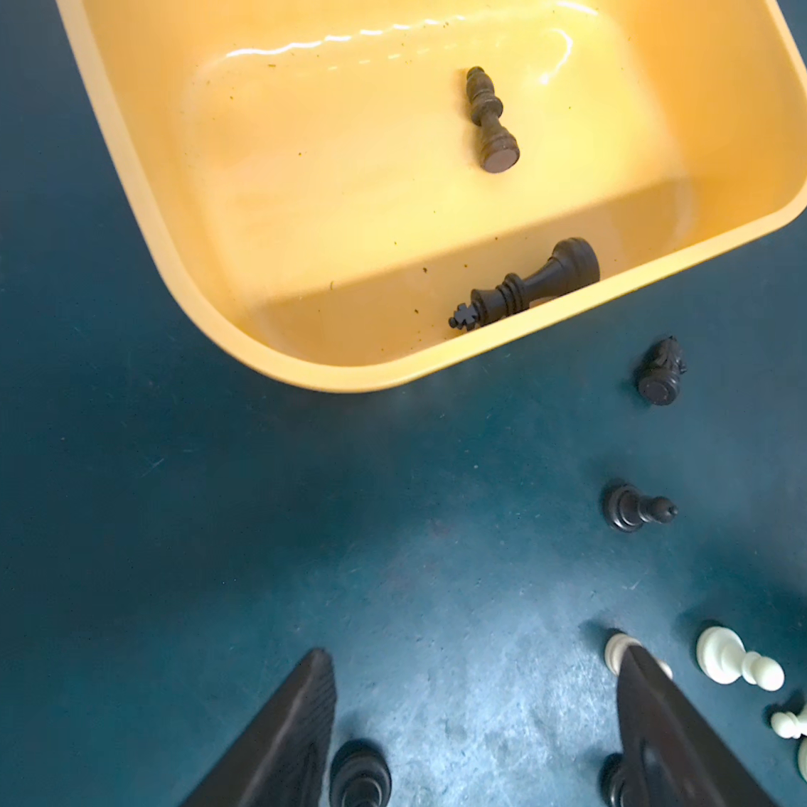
Prompt: Would nudging the black pawn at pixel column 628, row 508 a little to the left in the camera's view make the gap between the black pawn and the gripper smaller or larger?
Response: smaller

Prompt: Scanning the photo from its left edge to its right, does the centre come after or before the black pawn?
Response: before

